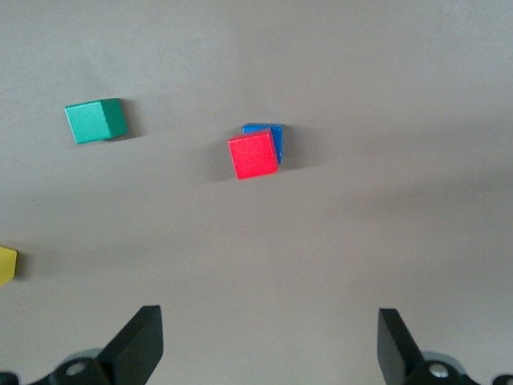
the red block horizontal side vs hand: left
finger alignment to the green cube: left by 0.244 m / up by 0.104 m
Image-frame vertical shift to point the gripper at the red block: up
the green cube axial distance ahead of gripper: 0.320 m
